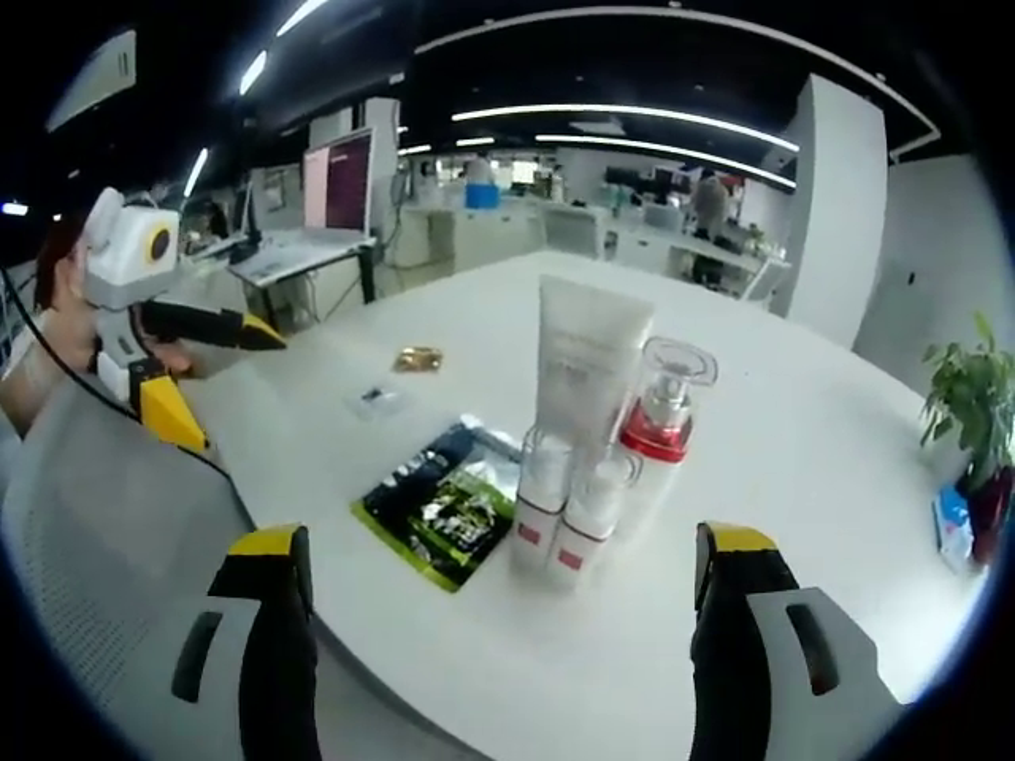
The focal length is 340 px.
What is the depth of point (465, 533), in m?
0.241
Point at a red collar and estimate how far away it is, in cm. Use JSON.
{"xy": [663, 416], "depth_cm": 14.9}
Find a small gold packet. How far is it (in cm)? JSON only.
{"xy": [419, 360], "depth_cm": 46.3}
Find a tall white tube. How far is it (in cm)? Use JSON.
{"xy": [587, 373], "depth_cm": 16.6}
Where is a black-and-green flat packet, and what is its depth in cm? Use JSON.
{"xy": [452, 500], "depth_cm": 26.7}
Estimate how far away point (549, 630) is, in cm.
17.6
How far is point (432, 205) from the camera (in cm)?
310.3
